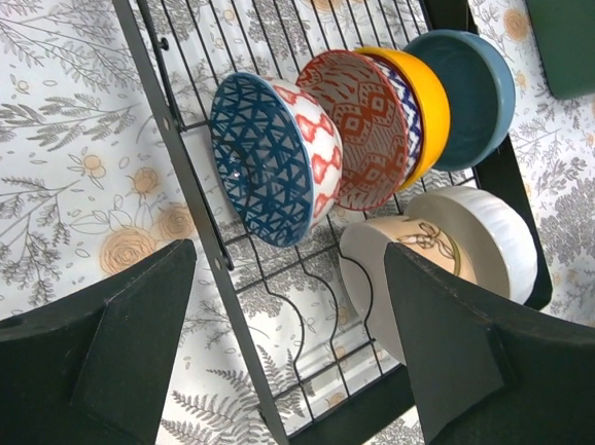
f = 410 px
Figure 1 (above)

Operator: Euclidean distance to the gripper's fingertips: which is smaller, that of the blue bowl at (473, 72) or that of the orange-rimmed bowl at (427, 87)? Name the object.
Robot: orange-rimmed bowl
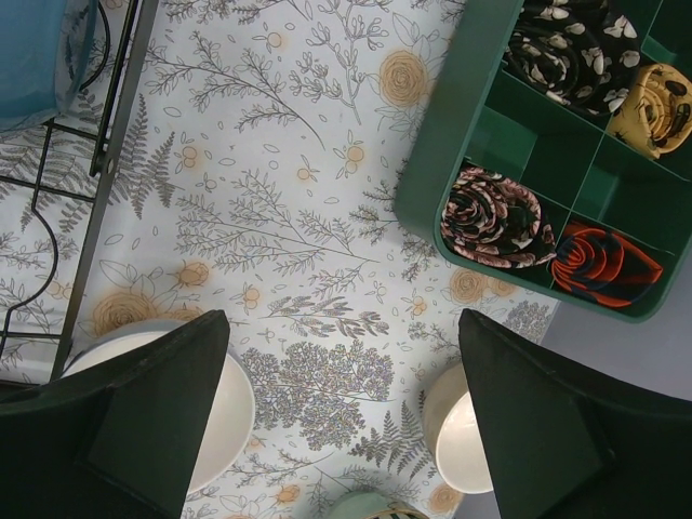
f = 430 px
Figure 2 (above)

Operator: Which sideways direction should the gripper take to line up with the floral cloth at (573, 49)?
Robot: right
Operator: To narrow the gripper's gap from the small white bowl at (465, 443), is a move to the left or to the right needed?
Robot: right
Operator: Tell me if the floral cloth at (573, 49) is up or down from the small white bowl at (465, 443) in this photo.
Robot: up
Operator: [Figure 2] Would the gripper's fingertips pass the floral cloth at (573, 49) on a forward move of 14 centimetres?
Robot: no
